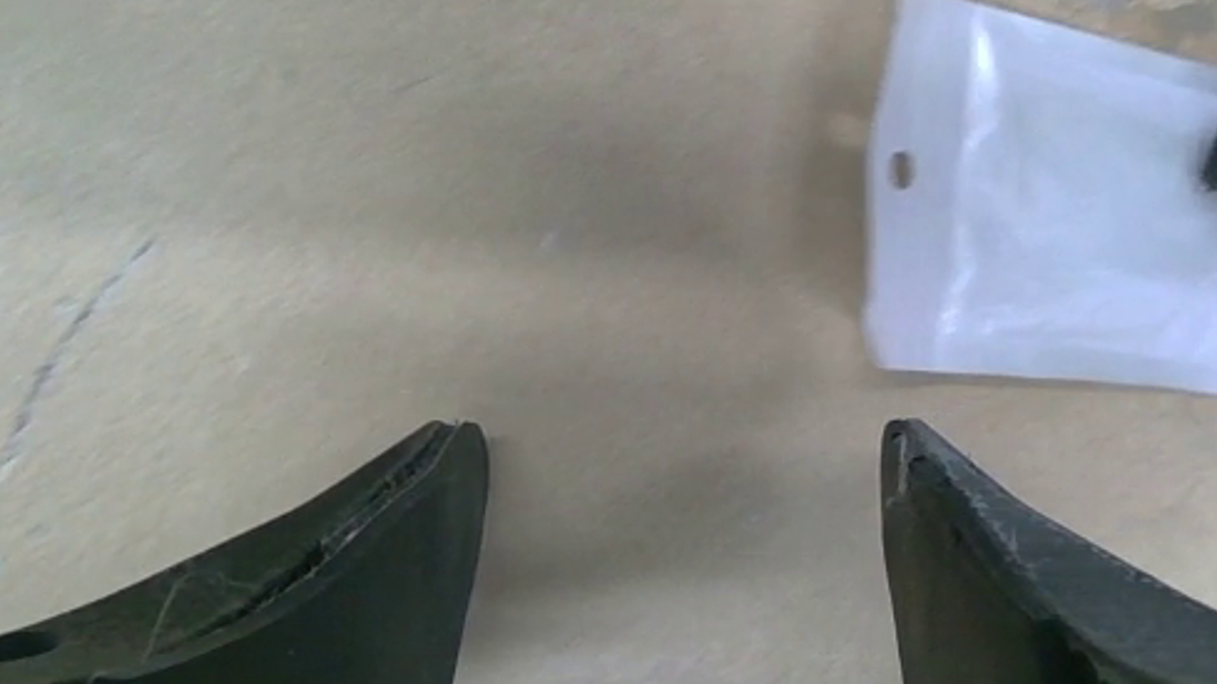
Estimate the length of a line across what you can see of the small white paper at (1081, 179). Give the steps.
Physical size ≈ 6.0 cm
Edge pixels: (1065, 376), (1093, 36)
Size in the image = √((1093 − 1065)² + (376 − 36)²) = 341 px
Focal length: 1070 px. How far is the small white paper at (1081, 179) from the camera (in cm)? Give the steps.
Distance from the camera = focal length × physical size / size in the image = 1070 × 6.0 / 341 = 18.8 cm
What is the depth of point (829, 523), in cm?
17.6
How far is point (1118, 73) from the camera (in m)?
0.189
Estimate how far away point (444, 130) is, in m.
0.153
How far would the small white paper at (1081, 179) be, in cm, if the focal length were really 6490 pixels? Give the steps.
Distance from the camera = focal length × physical size / size in the image = 6490 × 6.0 / 341 = 114.2 cm
